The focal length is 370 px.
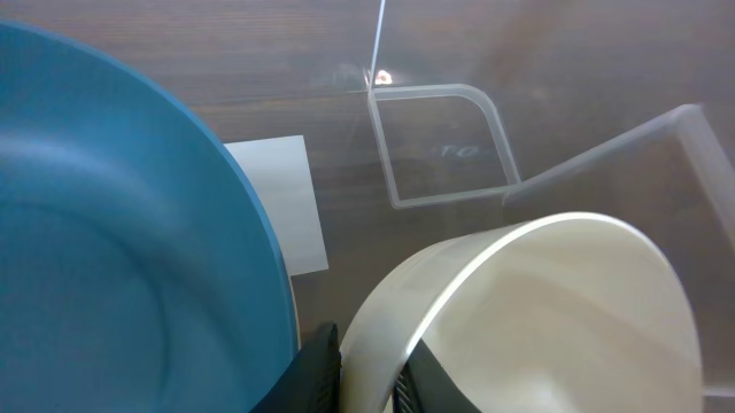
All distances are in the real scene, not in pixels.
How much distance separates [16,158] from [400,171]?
160 millimetres

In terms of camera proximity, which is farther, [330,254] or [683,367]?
[330,254]

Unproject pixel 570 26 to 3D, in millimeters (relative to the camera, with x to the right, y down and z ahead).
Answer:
(150, -134, 274)

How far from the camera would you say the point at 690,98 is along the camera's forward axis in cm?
27.3

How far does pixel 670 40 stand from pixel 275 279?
1.165ft

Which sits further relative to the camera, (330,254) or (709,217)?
(330,254)

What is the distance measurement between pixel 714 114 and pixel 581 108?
114 millimetres

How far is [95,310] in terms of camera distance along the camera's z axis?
0.448 ft

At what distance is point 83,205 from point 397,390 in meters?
0.136

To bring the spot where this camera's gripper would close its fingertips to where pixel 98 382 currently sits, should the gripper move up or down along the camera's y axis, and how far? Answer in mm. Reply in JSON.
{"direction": "down", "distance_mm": 28}

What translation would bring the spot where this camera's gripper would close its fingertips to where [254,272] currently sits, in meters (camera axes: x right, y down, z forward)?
(-0.035, -0.013, 0.021)

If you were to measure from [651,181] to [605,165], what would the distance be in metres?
0.022

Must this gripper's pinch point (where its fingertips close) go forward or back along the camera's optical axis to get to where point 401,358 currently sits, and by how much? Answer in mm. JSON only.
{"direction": "back", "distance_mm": 23}

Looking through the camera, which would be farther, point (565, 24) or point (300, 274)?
point (565, 24)

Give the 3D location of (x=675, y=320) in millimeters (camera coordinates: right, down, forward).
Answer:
(86, 32, 103)

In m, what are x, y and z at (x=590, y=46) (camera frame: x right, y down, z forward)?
(0.163, -0.118, 0.271)

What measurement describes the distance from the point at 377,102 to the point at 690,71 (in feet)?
0.836

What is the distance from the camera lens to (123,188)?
0.452ft

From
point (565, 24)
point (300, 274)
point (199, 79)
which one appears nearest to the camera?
point (300, 274)

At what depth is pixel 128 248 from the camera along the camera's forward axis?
14.1 centimetres

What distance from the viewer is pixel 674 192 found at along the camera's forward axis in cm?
13.3

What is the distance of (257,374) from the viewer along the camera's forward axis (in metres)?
0.117

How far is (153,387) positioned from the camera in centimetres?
13.2

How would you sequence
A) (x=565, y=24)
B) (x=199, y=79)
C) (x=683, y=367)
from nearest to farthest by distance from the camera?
(x=683, y=367), (x=199, y=79), (x=565, y=24)

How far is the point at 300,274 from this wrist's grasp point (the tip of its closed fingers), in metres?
0.086

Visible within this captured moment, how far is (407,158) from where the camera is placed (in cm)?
20.7

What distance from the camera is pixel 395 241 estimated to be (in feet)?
0.624
